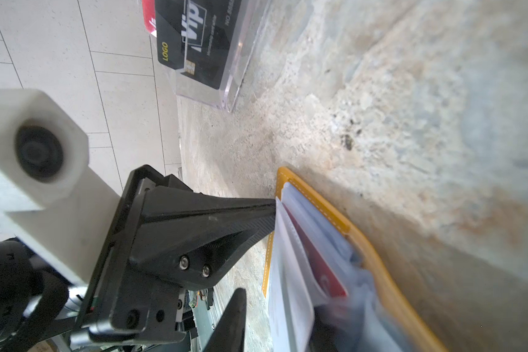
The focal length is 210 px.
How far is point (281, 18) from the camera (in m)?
0.111
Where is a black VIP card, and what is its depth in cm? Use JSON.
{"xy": [198, 7], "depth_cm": 13.7}
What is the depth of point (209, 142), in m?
0.284
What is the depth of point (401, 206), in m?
0.068
